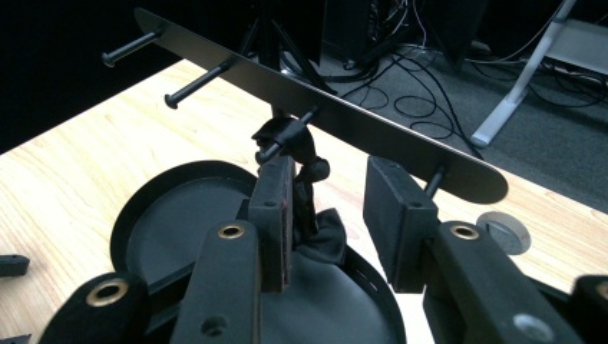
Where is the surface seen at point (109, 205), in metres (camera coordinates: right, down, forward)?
(-0.219, 0.038, 0.350)

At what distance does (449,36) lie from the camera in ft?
4.68

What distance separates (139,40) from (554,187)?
1426 mm

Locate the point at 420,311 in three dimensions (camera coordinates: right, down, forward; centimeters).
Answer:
(10.0, 11.9, 26.3)

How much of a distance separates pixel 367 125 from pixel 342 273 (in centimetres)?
18.3

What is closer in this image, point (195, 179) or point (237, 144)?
point (195, 179)

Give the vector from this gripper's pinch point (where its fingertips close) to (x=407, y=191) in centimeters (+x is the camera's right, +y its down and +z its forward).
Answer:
(1.8, -0.1, -3.2)

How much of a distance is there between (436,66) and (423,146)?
1770 millimetres

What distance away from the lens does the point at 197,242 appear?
1.029ft

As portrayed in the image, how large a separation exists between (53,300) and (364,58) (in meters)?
1.56

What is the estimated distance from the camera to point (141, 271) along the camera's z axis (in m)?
0.29

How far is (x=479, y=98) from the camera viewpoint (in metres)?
1.49

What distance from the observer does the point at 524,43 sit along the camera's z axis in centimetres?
152.9

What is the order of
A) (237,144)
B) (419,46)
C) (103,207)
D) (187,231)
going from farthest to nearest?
(419,46), (237,144), (103,207), (187,231)

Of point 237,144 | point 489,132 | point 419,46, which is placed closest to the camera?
point 237,144

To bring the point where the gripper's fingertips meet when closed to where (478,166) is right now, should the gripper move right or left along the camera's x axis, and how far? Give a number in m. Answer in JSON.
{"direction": "right", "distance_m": 0.060}

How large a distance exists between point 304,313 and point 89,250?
22.7cm

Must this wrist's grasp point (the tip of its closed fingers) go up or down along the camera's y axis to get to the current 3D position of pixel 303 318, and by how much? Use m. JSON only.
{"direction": "down", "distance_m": 0.118}

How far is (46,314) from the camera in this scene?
0.28 m

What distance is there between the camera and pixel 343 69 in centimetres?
166.0

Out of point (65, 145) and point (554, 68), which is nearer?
point (65, 145)

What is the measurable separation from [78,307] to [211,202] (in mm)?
300

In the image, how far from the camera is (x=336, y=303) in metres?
0.27

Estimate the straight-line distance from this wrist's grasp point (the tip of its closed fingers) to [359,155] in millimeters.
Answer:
281

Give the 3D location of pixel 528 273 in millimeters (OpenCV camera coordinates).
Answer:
(206, 93, 283)

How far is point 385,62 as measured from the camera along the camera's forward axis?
5.645ft

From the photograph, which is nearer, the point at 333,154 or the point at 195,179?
the point at 195,179
